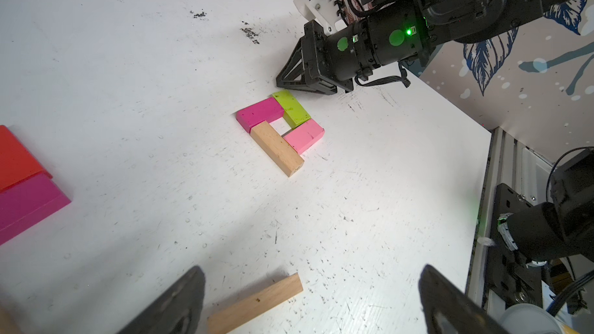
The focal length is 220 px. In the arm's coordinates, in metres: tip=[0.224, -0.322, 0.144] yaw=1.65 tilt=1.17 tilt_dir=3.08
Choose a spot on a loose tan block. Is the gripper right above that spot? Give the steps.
Loose tan block: pixel (254, 305)
Where the gripper would land: (268, 304)
Offset right in the image ≈ -0.011 m
Offset up in the image ≈ 0.000 m
Image right, in the arm's axes = (cos(yaw), sin(yaw)) = (cos(1.65), sin(1.65)) = (-0.079, 0.997)
Image up, in the arm's axes = (-sin(yaw), cos(yaw)) = (-0.997, -0.079)
Move = offset right × image right + offset up × image up = -0.011 × (-0.079, 0.997) + 0.000 × (-0.997, -0.079) = (0.001, -0.011) m
Goal = tip + move = (0.224, -0.322) + (0.001, -0.011) = (0.225, -0.333) m
Length of the move = √(0.001² + (-0.011)²) = 0.011 m
Lined up (within 0.02 m)? 0.011 < 0.02, so yes
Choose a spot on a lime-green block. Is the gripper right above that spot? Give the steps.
Lime-green block: pixel (291, 109)
Where the gripper would land: (268, 304)
Offset right in the image ≈ 0.007 m
Offset up in the image ≈ 0.225 m
Image right, in the arm's axes = (cos(yaw), sin(yaw)) = (cos(1.65), sin(1.65)) = (-0.079, 0.997)
Image up, in the arm's axes = (-sin(yaw), cos(yaw)) = (-0.997, -0.079)
Move = offset right × image right + offset up × image up = 0.007 × (-0.079, 0.997) + 0.225 × (-0.997, -0.079) = (-0.225, -0.011) m
Goal = tip + move = (0.224, -0.322) + (-0.225, -0.011) = (-0.001, -0.333) m
Length of the move = √((-0.225)² + (-0.011)²) = 0.225 m
Lined up (within 0.02 m)? 0.225 ≥ 0.02, so no
